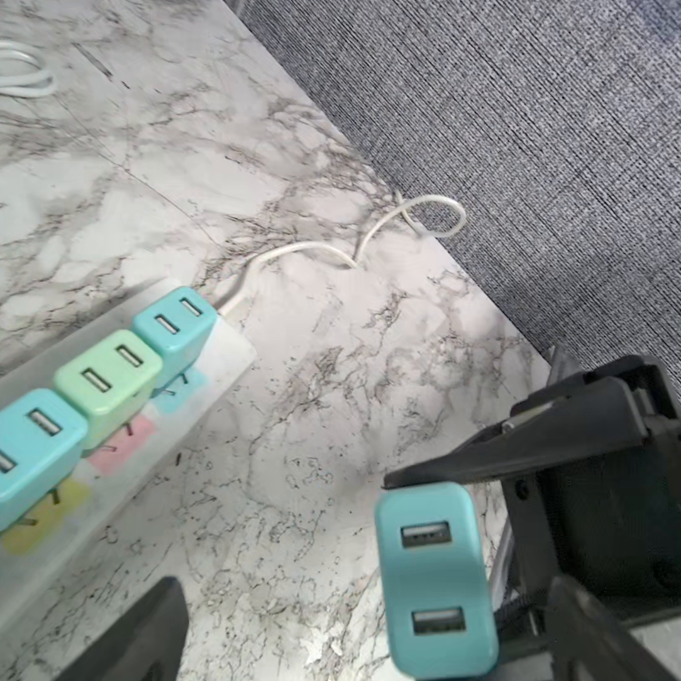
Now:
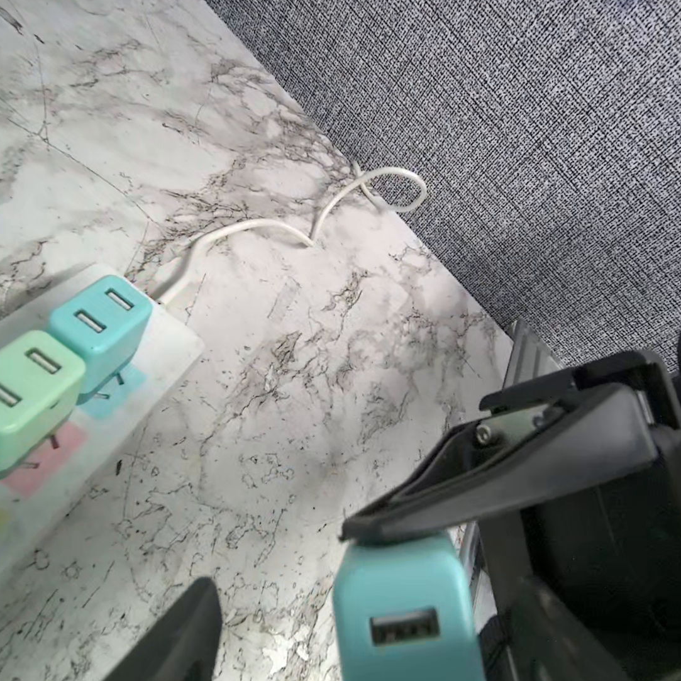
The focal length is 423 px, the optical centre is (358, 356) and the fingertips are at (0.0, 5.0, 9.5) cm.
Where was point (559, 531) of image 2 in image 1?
[577, 518]
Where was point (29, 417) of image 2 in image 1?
[117, 402]
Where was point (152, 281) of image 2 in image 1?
[212, 295]
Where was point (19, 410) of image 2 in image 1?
[110, 396]
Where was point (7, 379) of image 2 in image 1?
[101, 369]
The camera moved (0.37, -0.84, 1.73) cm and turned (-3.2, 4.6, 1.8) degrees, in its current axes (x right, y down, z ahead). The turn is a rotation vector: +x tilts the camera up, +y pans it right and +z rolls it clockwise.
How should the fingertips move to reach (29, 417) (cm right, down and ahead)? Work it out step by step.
In image 1: (117, 402)
Lens distortion: small
Without the rotation = (117, 402) rotated by (3.2, -4.6, -1.8) degrees = (72, 388)
Shift in x = 72 - 29 = 43 px
Pixels from centre = 72 - 358 = -286 px
Depth = (focal length * move right - pixels from centre * move ahead) / shift = (423 * 0.37 - (-286) * 1.73) / 43 = (156.51 - (-494.78)) / 43 = 651.29 / 43 = 15.1 cm
Right of the camera = (x - centre x) * depth / focal length = (29 - 358) * 15.1 / 423 = -11.7 cm
Down from the camera = (y - centre y) * depth / focal length = (417 - 356) * 15.1 / 423 = 2.2 cm
Offset = (right, down, depth) - fingertips = (-11.7, 2.2, 15.1) - (0.0, 5.0, 9.5) = (-11.7, -2.8, 5.6) cm
Would the fingertips close on that exact spot? no
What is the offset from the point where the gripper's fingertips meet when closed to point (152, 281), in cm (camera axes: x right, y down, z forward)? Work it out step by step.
In image 1: (212, 295)
Lens distortion: small
Without the rotation = (212, 295) rotated by (3.2, -4.6, -1.8) degrees = (169, 274)
Shift in x = 169 - 152 = 17 px
Pixels from centre = 169 - 358 = -189 px
Depth = (focal length * move right - pixels from centre * move ahead) / shift = (423 * 0.37 - (-189) * 1.73) / 17 = (156.51 - (-326.97)) / 17 = 483.48 / 17 = 28.4 cm
Right of the camera ≈ -14.0 cm
Down from the camera ≈ -4.7 cm
Offset = (right, down, depth) - fingertips = (-14.0, -4.7, 28.4) - (0.0, 5.0, 9.5) = (-14.0, -9.7, 18.9) cm
Would the fingertips close on that exact spot? no
